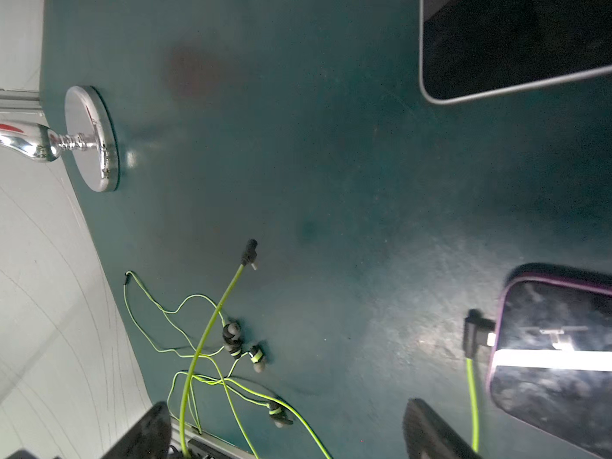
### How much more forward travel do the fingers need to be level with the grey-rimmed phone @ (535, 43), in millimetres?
That'd be 75 mm.

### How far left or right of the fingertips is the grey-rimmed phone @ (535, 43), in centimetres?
Maybe 9.8 cm to the right.

